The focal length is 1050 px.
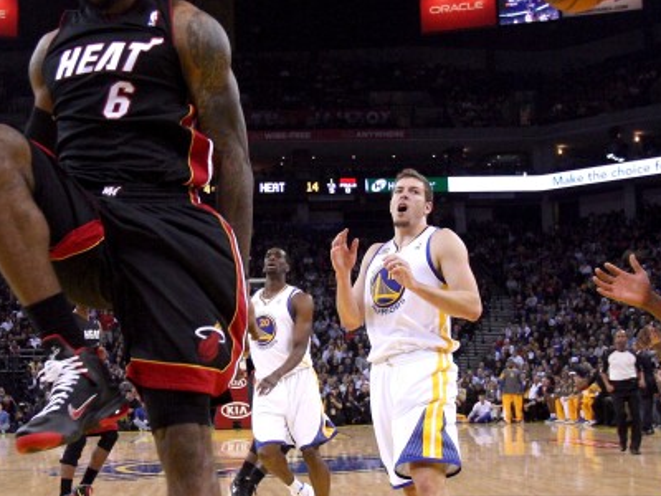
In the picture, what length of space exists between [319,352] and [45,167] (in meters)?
27.1

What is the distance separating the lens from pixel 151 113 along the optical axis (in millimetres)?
2974

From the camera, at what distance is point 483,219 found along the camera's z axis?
39.9 meters

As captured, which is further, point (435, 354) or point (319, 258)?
point (319, 258)

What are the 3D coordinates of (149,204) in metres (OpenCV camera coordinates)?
(-0.50, -0.12, 2.88)

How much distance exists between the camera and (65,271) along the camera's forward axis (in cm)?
275

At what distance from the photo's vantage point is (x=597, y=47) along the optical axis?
39.1 metres

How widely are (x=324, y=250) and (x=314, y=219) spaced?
2.52m

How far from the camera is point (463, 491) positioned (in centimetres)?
1086

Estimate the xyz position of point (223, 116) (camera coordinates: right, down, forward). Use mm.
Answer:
(-313, -382, 3060)

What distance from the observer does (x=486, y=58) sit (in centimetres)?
3974

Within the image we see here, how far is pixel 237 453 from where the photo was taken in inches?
629

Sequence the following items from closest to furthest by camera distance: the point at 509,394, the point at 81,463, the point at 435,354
the point at 435,354, the point at 81,463, the point at 509,394

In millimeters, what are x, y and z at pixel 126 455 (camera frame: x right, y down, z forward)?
(-3300, 3354, 16703)

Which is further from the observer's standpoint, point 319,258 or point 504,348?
point 319,258

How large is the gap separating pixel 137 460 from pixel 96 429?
13.4 meters

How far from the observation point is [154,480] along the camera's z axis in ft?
41.4

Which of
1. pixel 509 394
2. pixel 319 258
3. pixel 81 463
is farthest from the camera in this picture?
pixel 319 258

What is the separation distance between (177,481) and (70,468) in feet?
23.3

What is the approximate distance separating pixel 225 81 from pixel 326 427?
5.68m

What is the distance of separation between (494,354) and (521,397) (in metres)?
4.51

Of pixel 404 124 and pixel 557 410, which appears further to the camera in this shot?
pixel 404 124

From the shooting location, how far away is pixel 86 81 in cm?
301
